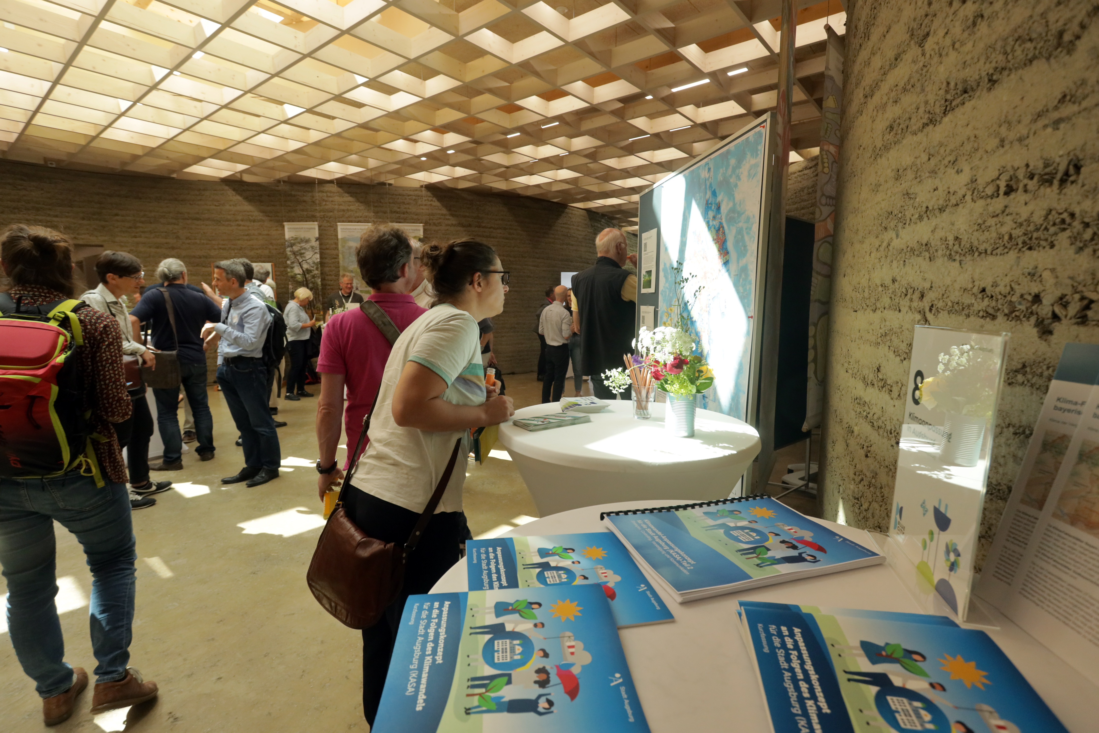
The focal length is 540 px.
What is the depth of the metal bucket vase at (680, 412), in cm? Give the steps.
Edges: (680, 395), (680, 437)
Real span ~ 14.1 cm
Span in the image = 437 - 395 = 42 px
Distance from the camera = focal length * real span / span in the image = 540 * 14.1 / 42 = 181.3 cm
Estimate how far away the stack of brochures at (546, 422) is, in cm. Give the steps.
Edges: (517, 426), (587, 415)
Real span ~ 26.2 cm
Span in the image = sqrt((587 - 517)**2 + (426 - 415)**2) = 71 px
Distance from the camera = focal length * real span / span in the image = 540 * 26.2 / 71 = 199.3 cm
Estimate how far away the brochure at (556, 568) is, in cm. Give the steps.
Edges: (468, 587), (647, 579)
Real span ~ 25.7 cm
Span in the image = sqrt((647 - 468)**2 + (587 - 579)**2) = 179 px
Distance from the camera = focal length * real span / span in the image = 540 * 25.7 / 179 = 77.5 cm
